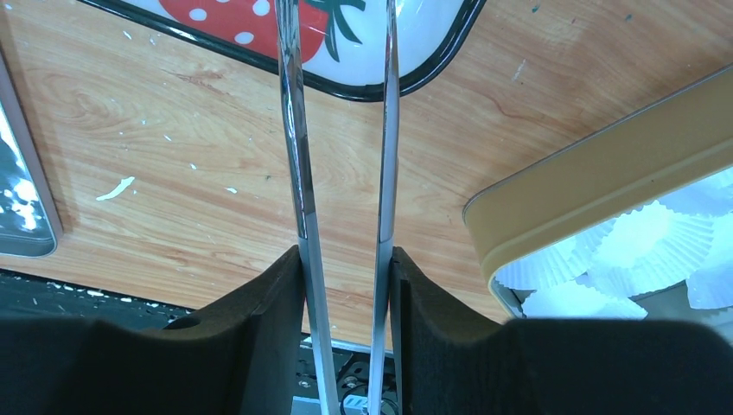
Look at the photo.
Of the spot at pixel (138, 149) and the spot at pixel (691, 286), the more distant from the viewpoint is the spot at pixel (691, 286).
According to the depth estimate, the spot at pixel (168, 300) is 301 mm from the camera.
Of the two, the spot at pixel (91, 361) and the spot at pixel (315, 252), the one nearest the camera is the spot at pixel (91, 361).
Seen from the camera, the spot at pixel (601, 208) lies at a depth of 181 mm.
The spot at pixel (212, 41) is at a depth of 160 mm.
